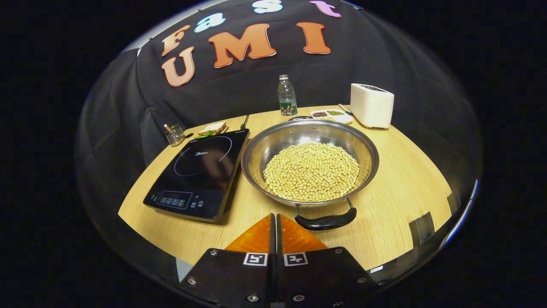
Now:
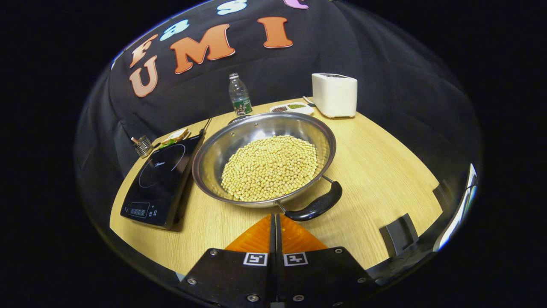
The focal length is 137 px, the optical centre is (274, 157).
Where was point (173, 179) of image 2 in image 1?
[221, 170]
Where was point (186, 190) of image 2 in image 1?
[235, 182]
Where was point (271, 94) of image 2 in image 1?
[309, 98]
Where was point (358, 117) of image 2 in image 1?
[392, 129]
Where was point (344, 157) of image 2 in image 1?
[382, 163]
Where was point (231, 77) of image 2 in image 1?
[281, 78]
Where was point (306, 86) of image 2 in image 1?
[342, 94]
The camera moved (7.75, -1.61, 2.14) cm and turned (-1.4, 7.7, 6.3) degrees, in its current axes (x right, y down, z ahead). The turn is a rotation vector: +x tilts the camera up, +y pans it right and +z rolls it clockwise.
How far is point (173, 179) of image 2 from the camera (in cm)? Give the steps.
Match in image 1: (221, 170)
Lens distortion: too large to triangulate
Depth ≈ 23.3 cm
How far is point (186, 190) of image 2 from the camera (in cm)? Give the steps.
Match in image 1: (235, 182)
Lens distortion: too large to triangulate
Depth ≈ 26.4 cm
